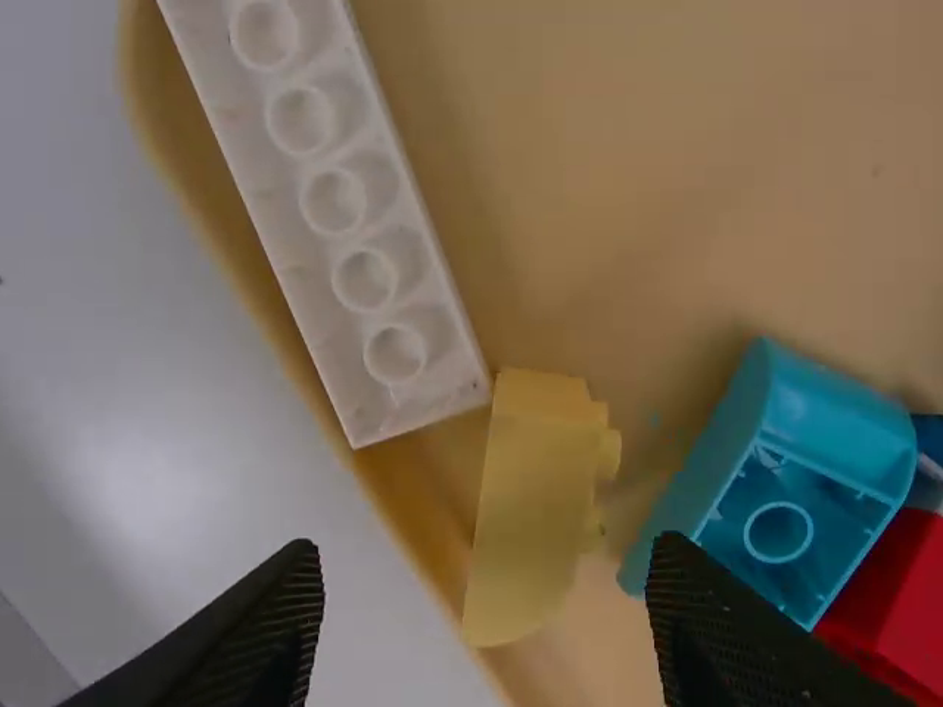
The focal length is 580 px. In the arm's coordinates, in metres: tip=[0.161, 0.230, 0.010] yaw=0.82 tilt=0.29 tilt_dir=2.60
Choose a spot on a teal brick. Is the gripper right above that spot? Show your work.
Teal brick: at (781, 486)
Going straight down, the gripper lands at: (491, 528)
Offset right in the picture ≈ 0.056 m
Offset up in the picture ≈ 0.006 m
Picture right, in the arm's axes = (cos(yaw), sin(yaw)) = (cos(0.82), sin(0.82)) = (0.682, 0.731)
Picture up, in the arm's axes = (-sin(yaw), cos(yaw)) = (-0.731, 0.682)
Move = offset right × picture right + offset up × picture up = 0.056 × (0.682, 0.731) + 0.006 × (-0.731, 0.682) = (0.034, 0.045) m
Target = tip + move = (0.161, 0.230) + (0.034, 0.045) = (0.195, 0.275) m
Length of the move = √(0.034² + 0.045²) = 0.056 m
Lined up (within 0.02 m)? 0.056 ≥ 0.02, so no
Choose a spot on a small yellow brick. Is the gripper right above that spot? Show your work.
Small yellow brick: at (532, 503)
Going straight down, the gripper lands at: (491, 528)
Offset right in the picture ≈ 0.008 m
Offset up in the picture ≈ 0.005 m
Picture right, in the arm's axes = (cos(yaw), sin(yaw)) = (cos(0.82), sin(0.82)) = (0.682, 0.731)
Picture up, in the arm's axes = (-sin(yaw), cos(yaw)) = (-0.731, 0.682)
Move = offset right × picture right + offset up × picture up = 0.008 × (0.682, 0.731) + 0.005 × (-0.731, 0.682) = (0.002, 0.009) m
Target = tip + move = (0.161, 0.230) + (0.002, 0.009) = (0.163, 0.239) m
Length of the move = √(0.002² + 0.009²) = 0.009 m
Lined up (within 0.02 m)? 0.009 < 0.02, so yes
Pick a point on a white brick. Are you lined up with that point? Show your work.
White brick: at (327, 198)
Going straight down, the gripper lands at: (491, 528)
Offset right in the picture ≈ -0.033 m
Offset up in the picture ≈ 0.062 m
Picture right, in the arm's axes = (cos(yaw), sin(yaw)) = (cos(0.82), sin(0.82)) = (0.682, 0.731)
Picture up, in the arm's axes = (-sin(yaw), cos(yaw)) = (-0.731, 0.682)
Move = offset right × picture right + offset up × picture up = -0.033 × (0.682, 0.731) + 0.062 × (-0.731, 0.682) = (-0.068, 0.018) m
Target = tip + move = (0.161, 0.230) + (-0.068, 0.018) = (0.093, 0.248) m
Length of the move = √((-0.068)² + 0.018²) = 0.070 m
Lined up (within 0.02 m)? 0.070 ≥ 0.02, so no
